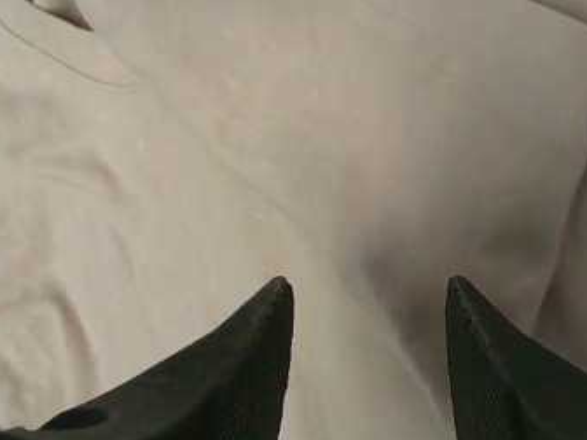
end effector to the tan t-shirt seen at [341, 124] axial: 2 in
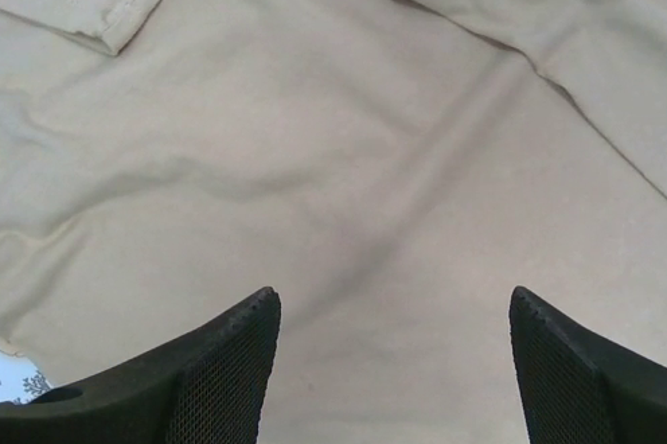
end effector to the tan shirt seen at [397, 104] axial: 5 in
